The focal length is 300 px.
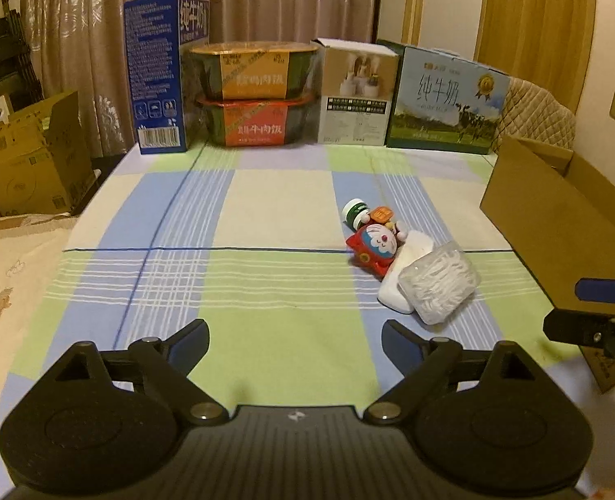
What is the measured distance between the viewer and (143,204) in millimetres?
353

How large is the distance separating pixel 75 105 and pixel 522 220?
49.39 inches

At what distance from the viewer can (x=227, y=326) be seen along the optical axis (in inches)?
9.48

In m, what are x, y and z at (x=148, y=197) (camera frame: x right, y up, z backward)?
(-0.212, 0.071, -0.365)

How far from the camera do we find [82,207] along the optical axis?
0.896 metres

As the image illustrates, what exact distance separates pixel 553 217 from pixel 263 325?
1.107ft

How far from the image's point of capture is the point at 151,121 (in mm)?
414

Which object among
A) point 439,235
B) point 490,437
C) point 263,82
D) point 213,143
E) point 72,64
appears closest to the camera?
point 490,437

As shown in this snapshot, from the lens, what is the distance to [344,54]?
1.332 ft

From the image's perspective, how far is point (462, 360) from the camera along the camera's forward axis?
8.5 centimetres

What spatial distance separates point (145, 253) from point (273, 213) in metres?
0.154

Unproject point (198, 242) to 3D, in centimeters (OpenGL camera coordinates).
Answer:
(-11.6, 0.8, -31.1)

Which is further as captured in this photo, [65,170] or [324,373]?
[65,170]

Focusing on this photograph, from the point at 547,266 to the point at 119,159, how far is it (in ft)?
5.611

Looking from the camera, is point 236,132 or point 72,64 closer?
point 236,132

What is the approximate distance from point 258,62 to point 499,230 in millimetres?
415

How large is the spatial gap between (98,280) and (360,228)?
275 mm

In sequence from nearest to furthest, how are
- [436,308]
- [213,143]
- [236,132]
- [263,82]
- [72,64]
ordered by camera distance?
[436,308] → [263,82] → [236,132] → [213,143] → [72,64]

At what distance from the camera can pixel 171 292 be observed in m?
0.260

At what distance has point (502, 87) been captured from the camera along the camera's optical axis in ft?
1.512

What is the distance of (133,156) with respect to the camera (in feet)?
1.467

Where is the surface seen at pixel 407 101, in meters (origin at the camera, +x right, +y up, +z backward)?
(0.177, 0.259, -0.470)

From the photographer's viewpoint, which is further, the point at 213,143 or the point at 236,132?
the point at 213,143
